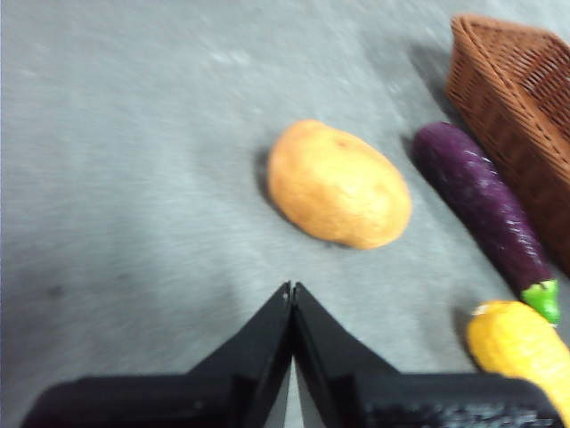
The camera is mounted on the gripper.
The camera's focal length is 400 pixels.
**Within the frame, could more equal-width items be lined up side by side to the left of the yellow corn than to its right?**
yes

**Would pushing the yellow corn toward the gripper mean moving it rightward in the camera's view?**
no

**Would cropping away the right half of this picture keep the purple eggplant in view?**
no

